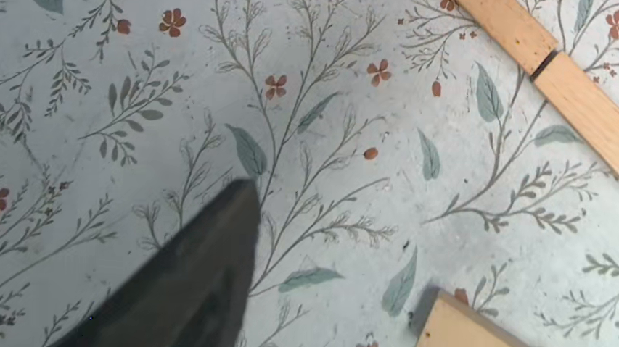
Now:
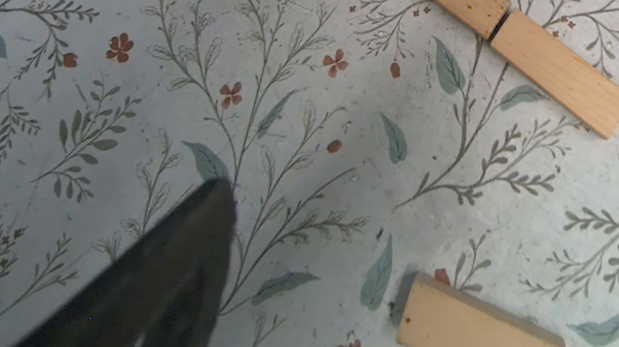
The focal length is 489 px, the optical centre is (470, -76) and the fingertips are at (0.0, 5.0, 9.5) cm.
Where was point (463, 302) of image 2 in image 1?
[480, 325]
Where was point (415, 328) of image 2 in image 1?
[434, 343]
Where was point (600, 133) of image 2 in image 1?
out of view
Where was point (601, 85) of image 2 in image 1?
out of view
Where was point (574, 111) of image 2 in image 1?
[606, 160]
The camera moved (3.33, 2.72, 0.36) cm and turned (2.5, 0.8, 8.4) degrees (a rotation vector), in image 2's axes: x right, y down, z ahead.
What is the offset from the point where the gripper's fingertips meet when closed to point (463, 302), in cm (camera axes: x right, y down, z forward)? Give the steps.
Same point in image 1: (480, 325)
Lens distortion: small
Without the rotation = (480, 325) rotated by (-2.5, -0.8, -8.4) degrees = (536, 356)
Disparity in x = 536 − 463 = 73 px
Pixels from centre = 536 − 470 = 66 px
Depth = (focal length × move right − pixels from centre × move ahead) / disparity = (489 × 3.33 − 66 × 0.36) / 73 = (1628.37 − 23.76) / 73 = 1604.61 / 73 = 22.0 cm
Right of the camera ≈ -0.3 cm
Down from the camera ≈ 16.0 cm
From the fingertips = (right, down, depth) − fingertips = (-0.3, 16.0, 22.0) − (0.0, 5.0, 9.5) = (-0.3, 11.0, 12.5) cm
Between the fingers? no
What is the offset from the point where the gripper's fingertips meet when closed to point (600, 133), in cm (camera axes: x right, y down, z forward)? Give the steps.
Same point in image 1: out of view, so can't triangulate
Depth ≈ 24.6 cm
Right of the camera ≈ 6.5 cm
Down from the camera ≈ 9.9 cm
From the fingertips = (right, down, depth) − fingertips = (6.5, 9.9, 24.6) − (0.0, 5.0, 9.5) = (6.5, 4.9, 15.1) cm
Between the fingers? no
